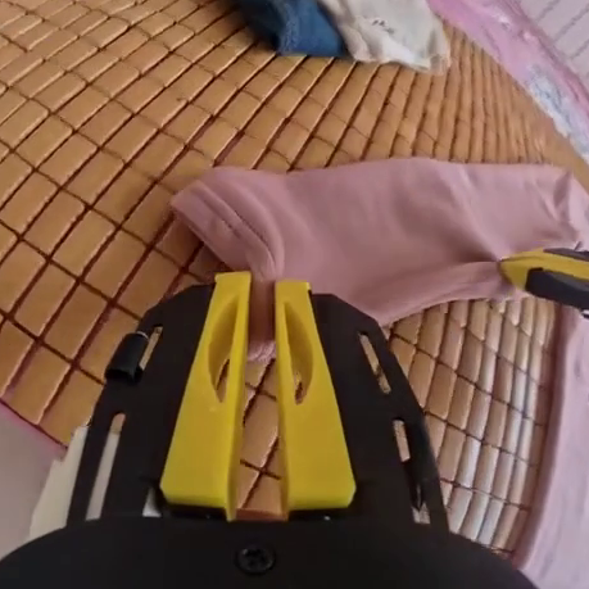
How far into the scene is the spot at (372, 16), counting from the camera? 0.296 m
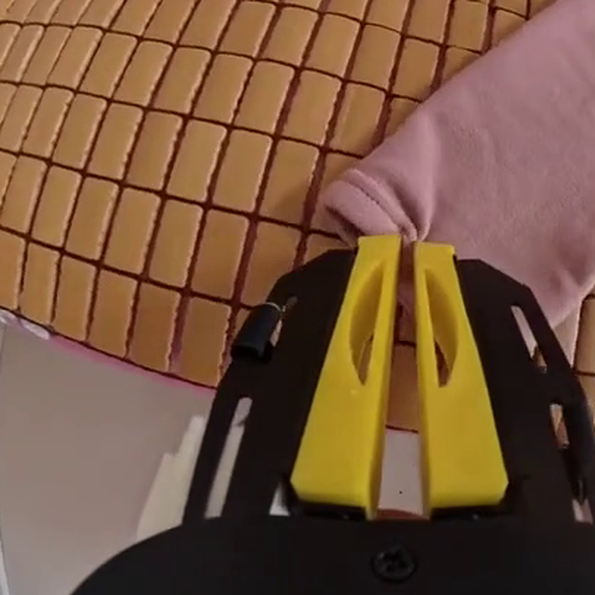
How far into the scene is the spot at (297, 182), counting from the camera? 0.186 m
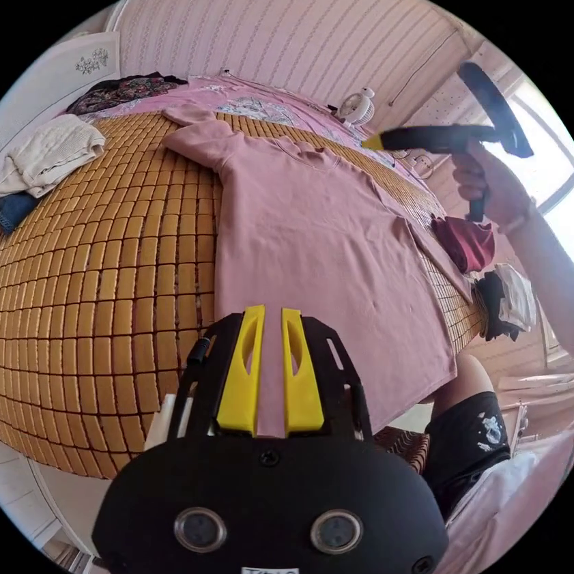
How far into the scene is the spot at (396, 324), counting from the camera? 0.287 m
